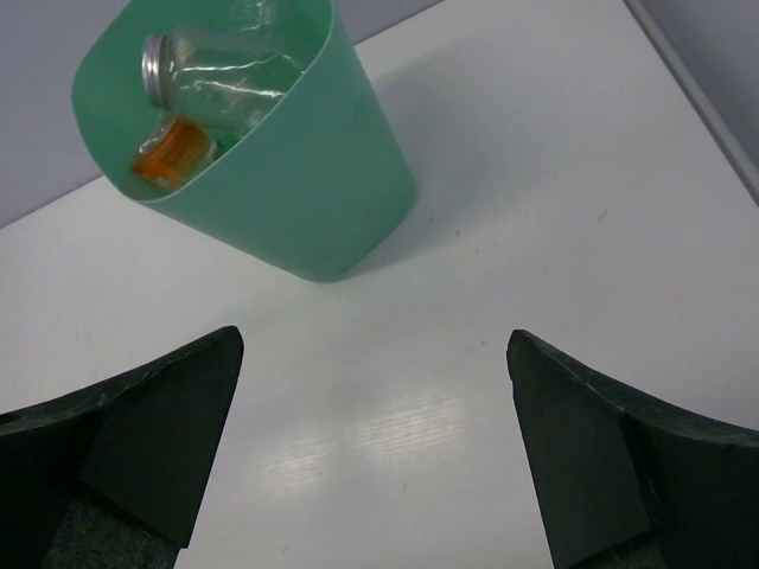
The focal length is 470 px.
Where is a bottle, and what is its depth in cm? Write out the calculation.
Pixel: (178, 151)
Edge pixels: (150, 183), (197, 128)
Size in the image = sqrt((197 - 150)^2 + (183 - 128)^2) = 72 px
Actual size: about 6.1 cm
Distance = focal length * actual size / size in the image = 470 * 6.1 / 72 = 39.8 cm
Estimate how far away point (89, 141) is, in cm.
36.5
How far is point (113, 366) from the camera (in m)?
0.617
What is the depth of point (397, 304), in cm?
51.1
